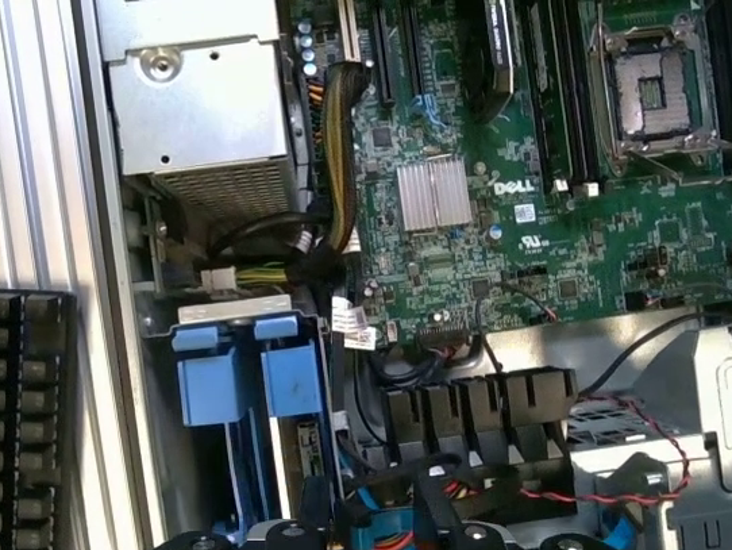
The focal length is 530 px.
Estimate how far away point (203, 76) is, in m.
0.200
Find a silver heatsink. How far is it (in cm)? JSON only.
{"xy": [434, 188], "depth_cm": 34.1}
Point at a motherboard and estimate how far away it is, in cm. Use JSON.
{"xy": [544, 152], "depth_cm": 34.6}
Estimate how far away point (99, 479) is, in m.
0.371
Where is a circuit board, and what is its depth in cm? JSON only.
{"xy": [571, 249], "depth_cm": 35.3}
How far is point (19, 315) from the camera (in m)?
0.337
